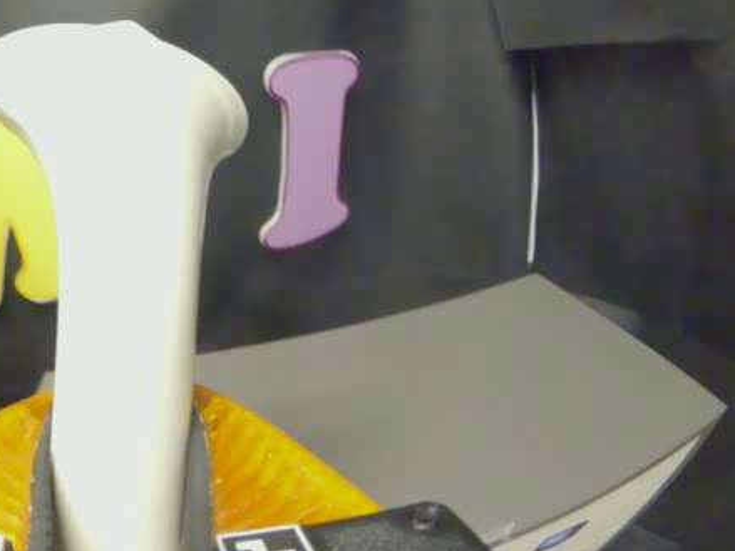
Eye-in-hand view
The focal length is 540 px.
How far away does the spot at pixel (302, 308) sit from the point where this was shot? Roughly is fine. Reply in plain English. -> Close to 796mm.
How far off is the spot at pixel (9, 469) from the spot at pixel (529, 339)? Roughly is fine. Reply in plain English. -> The distance is about 442mm.
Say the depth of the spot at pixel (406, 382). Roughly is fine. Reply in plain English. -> The spot at pixel (406, 382) sits about 434mm away.
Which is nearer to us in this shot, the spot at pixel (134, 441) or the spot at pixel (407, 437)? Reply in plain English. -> The spot at pixel (134, 441) is closest.
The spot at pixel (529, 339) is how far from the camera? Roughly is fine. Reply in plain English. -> It's about 470mm away.
